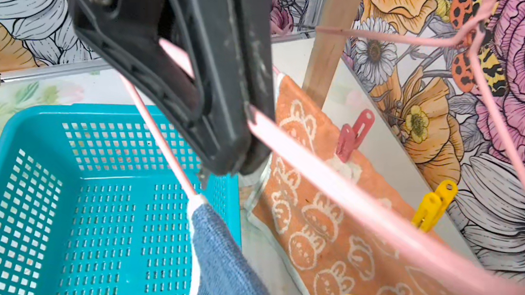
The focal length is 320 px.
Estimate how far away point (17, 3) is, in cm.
50.9
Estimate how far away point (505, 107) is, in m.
0.433
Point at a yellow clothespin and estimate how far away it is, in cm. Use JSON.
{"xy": [439, 199], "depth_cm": 22.5}
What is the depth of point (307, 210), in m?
0.373
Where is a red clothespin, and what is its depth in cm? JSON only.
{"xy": [352, 137], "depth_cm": 26.2}
